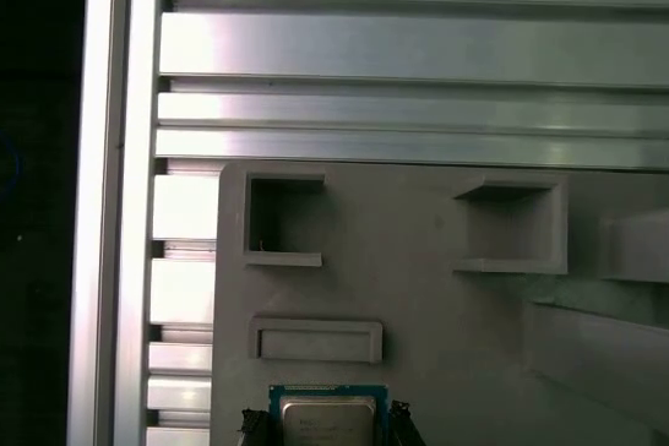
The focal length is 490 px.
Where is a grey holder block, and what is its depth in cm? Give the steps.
Position in the image: (306, 340)
Edges: (249, 337), (381, 342)
Size in pixels = sqrt((381 - 249)^2 + (342 - 337)^2) = 132 px
Physical size: about 5.8 cm
Distance from the camera = focal length * physical size / size in pixels = 490 * 5.8 / 132 = 21.5 cm
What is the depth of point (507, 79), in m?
0.232
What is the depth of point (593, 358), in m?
0.172
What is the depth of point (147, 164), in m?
0.231
